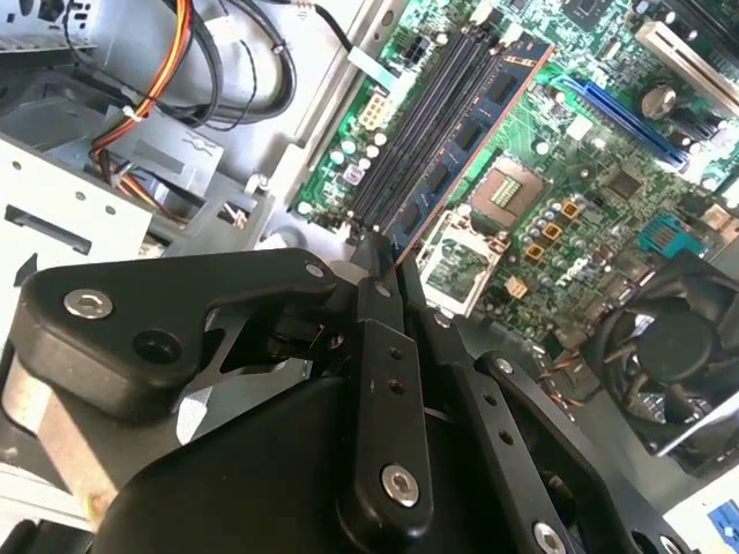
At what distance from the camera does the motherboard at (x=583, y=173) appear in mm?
approximately 305 millimeters
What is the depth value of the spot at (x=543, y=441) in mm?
approximately 97 millimeters
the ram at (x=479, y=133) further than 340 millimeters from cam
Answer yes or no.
no
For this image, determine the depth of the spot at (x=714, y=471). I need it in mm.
approximately 226 millimeters
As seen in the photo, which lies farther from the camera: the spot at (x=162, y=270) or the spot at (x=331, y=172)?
the spot at (x=331, y=172)
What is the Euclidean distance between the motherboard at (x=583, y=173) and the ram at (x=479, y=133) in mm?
approximately 198 millimeters
